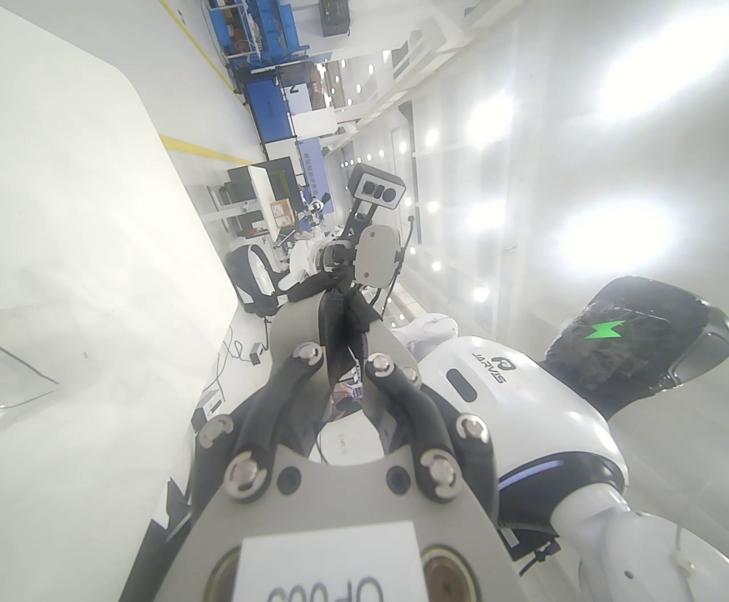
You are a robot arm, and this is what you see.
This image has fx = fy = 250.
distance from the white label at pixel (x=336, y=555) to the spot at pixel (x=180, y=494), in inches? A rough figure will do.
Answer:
Straight line: 43 in.
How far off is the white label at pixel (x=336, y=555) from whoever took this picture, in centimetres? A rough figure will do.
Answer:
5 cm or so.
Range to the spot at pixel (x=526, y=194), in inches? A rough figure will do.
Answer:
It's 161 in away.
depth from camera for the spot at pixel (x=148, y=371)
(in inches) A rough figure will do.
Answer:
Its depth is about 16 in.
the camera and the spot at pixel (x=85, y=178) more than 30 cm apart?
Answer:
yes
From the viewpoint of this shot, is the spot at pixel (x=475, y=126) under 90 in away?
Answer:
no
